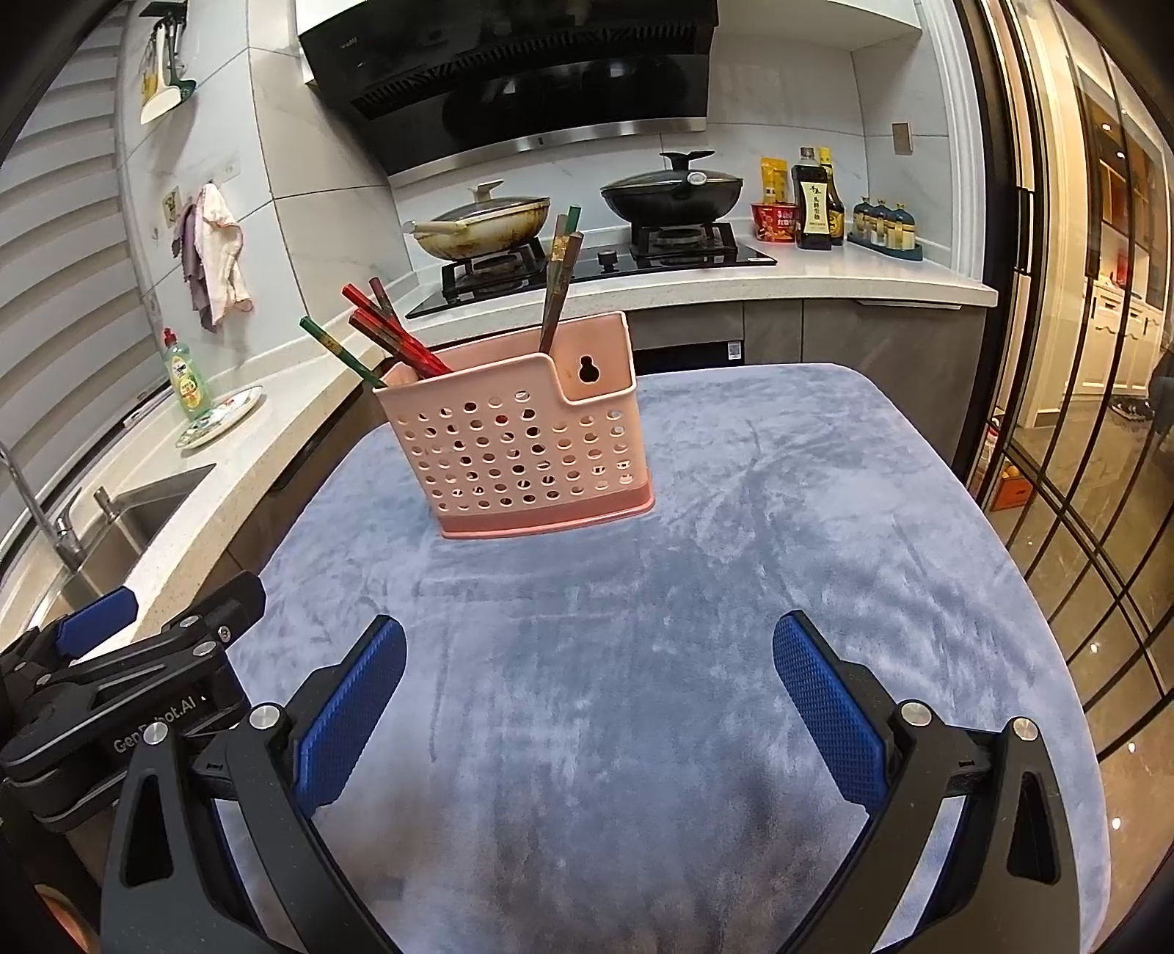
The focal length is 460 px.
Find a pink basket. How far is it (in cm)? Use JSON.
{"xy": [519, 442], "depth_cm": 31.1}
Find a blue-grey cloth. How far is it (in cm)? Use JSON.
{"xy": [593, 763], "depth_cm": 20.7}
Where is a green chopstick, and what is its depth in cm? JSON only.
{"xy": [312, 329], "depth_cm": 25.0}
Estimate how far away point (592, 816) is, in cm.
18.3
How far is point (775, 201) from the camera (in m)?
1.003
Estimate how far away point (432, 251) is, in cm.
84.8
